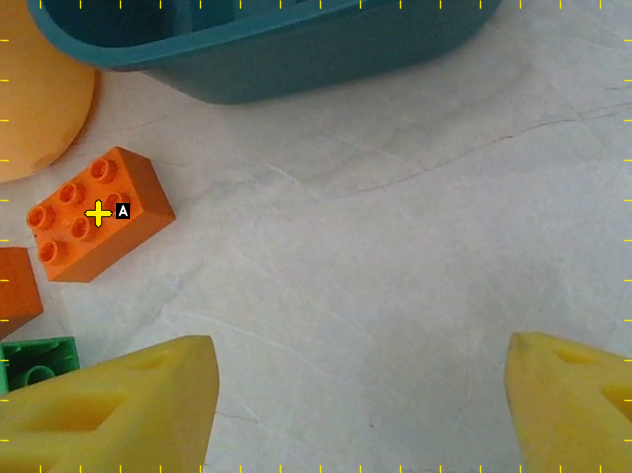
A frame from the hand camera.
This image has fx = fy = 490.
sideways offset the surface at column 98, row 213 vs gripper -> Left by 9.7 cm.
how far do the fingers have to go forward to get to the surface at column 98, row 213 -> 9.0 cm.
